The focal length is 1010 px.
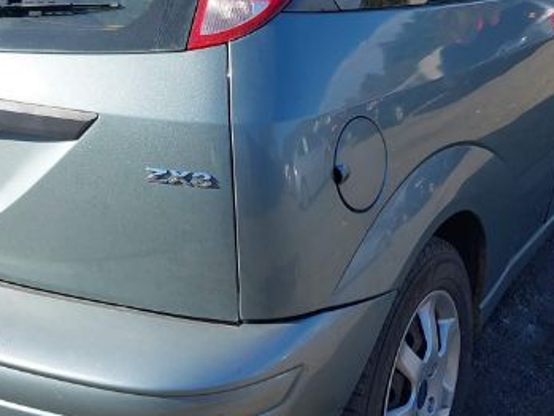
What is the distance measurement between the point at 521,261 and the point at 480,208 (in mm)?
577

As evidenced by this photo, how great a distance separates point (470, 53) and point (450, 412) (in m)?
0.94

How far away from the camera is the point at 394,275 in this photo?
210 cm

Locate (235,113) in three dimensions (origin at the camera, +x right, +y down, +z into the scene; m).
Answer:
(-0.07, -0.17, 1.76)

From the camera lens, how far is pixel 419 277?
2262 millimetres

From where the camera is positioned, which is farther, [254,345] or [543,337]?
[543,337]

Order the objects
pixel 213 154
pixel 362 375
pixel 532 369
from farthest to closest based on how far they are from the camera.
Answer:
pixel 532 369, pixel 362 375, pixel 213 154

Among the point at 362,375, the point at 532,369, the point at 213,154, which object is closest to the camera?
the point at 213,154

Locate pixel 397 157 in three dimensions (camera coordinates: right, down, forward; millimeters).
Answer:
(245, -104, 2071)

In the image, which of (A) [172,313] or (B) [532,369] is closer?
(A) [172,313]

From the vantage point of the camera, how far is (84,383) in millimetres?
1792

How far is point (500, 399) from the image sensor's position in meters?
3.08

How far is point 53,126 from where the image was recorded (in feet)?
5.98

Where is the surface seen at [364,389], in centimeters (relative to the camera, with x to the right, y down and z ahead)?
(18, 37, 216)

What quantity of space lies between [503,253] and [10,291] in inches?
56.8

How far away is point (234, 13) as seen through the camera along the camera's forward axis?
1.81 meters

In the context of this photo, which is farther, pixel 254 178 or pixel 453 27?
pixel 453 27

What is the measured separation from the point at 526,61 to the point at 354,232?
977 millimetres

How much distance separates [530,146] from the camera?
2.82 metres

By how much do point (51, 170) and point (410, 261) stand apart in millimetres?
783

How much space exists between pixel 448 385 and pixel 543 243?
2.73ft

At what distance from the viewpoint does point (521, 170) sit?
2.79 m

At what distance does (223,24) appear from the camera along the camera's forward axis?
181cm
